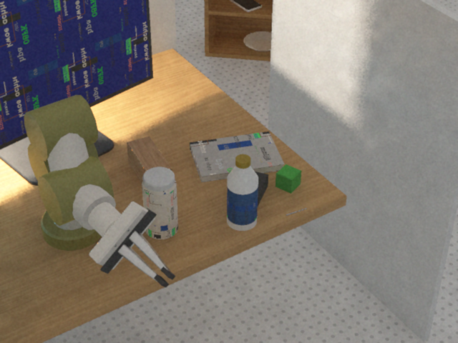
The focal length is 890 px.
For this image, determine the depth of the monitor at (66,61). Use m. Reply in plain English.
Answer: The distance between the camera and the monitor at (66,61) comes out to 1.88 m.
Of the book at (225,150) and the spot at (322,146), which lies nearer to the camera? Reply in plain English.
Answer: Depth-wise, of the book at (225,150) and the spot at (322,146), the nearer is the book at (225,150).
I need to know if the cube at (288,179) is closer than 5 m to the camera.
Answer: Yes.
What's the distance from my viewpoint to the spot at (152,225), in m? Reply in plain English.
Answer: The spot at (152,225) lies at roughly 1.74 m from the camera.
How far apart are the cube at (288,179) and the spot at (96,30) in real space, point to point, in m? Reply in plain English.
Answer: The actual distance between the cube at (288,179) and the spot at (96,30) is close to 0.52 m.
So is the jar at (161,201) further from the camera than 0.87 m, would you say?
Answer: Yes.
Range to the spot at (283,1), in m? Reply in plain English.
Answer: The spot at (283,1) sits 2.44 m from the camera.
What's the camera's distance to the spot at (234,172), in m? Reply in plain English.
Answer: The depth of the spot at (234,172) is 1.72 m.
